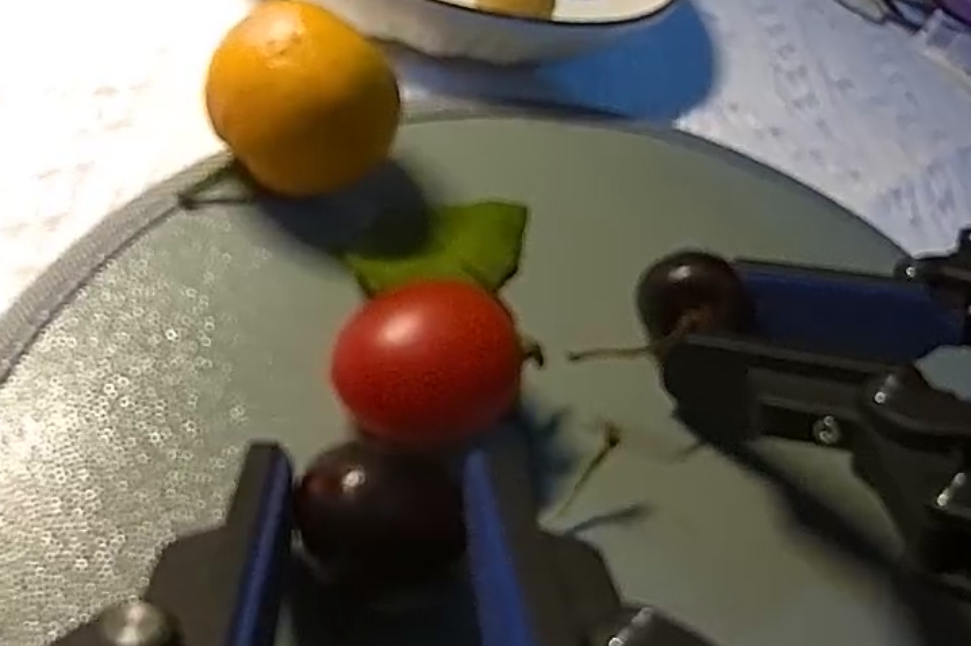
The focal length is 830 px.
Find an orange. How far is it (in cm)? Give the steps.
Pixel: (300, 99)
Edge pixels: (241, 22), (363, 175)
Size in pixels = √((363 - 241)² + (175 - 22)²) = 196 px
Real size ≈ 4.1 cm
Depth = focal length × real size / size in pixels = 830 × 4.1 / 196 = 17.4 cm
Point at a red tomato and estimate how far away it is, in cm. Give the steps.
Pixel: (429, 366)
Edge pixels: (332, 363), (521, 363)
Size in pixels = 521 - 332 = 189 px
Real size ≈ 3.3 cm
Depth = focal length × real size / size in pixels = 830 × 3.3 / 189 = 14.5 cm
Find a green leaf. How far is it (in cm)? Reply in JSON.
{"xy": [474, 239], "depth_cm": 19.0}
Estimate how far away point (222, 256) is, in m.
0.174
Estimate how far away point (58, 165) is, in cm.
18.3
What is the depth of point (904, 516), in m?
0.109
